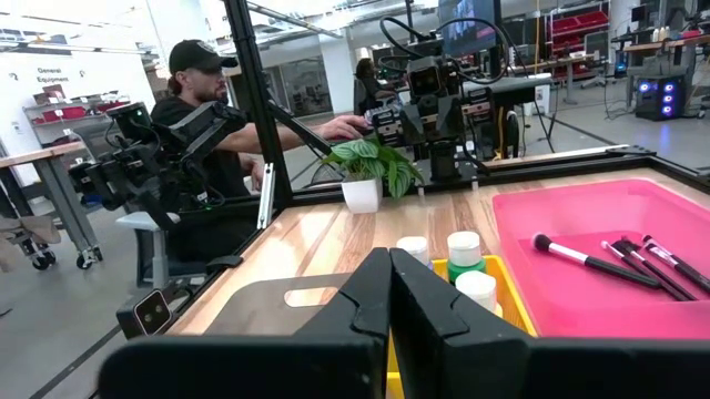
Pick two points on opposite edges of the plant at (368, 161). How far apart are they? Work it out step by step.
Real span ≈ 15.4 cm
Edges: (336, 145), (409, 182)
Span in pixels = sqrt((409 - 336)^2 + (182 - 145)^2) = 82 px
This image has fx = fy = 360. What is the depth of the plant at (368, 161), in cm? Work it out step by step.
Distance from the camera = focal length * real span / span in pixels = 360 * 15.4 / 82 = 67.6 cm
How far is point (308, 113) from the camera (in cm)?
465.2
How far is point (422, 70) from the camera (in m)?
0.55
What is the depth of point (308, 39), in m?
4.51
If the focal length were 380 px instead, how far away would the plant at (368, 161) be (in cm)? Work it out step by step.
Distance from the camera = focal length * real span / span in pixels = 380 * 15.4 / 82 = 71.4 cm
